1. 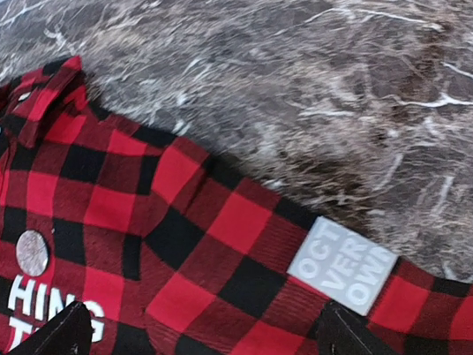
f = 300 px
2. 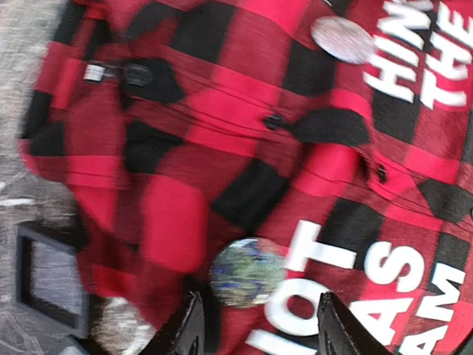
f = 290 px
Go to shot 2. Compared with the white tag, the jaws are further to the right in the image.
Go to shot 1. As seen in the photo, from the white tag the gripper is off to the left.
